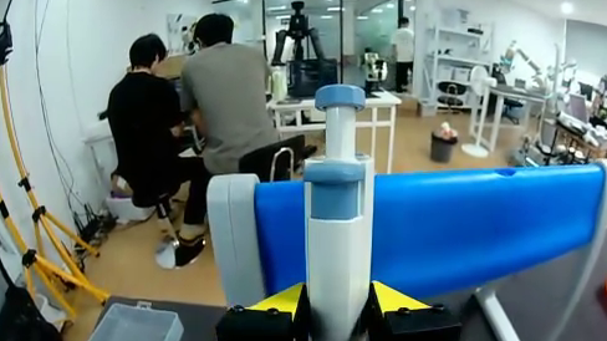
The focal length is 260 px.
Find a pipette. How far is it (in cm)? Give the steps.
Location: (336, 285)
Endpoints: (306, 271), (370, 271)
Apparent size = 370 - 306 = 64 px
Physical size ~ 2.4 cm
Depth = focal length * physical size / apparent size = 260 * 2.4 / 64 = 9.8 cm
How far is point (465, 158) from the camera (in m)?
2.554
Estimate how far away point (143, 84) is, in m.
1.007
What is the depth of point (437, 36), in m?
3.564
